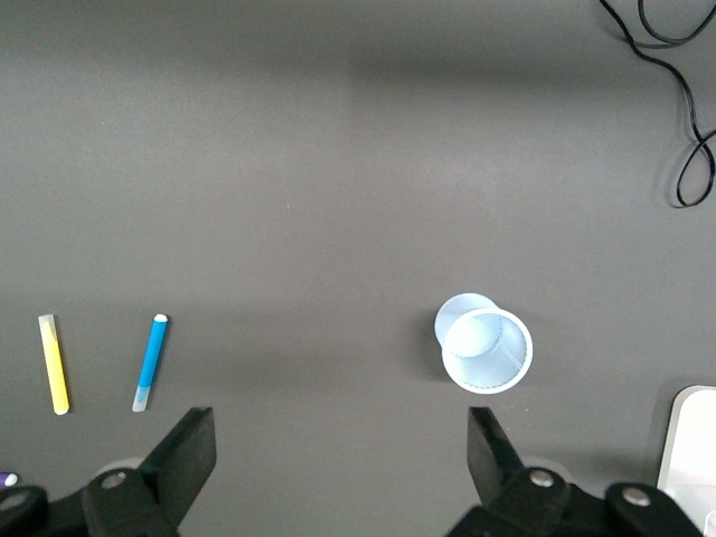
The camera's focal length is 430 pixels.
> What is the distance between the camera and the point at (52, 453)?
It's roughly 58.2 cm from the lens.
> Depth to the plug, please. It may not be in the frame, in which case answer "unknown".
unknown
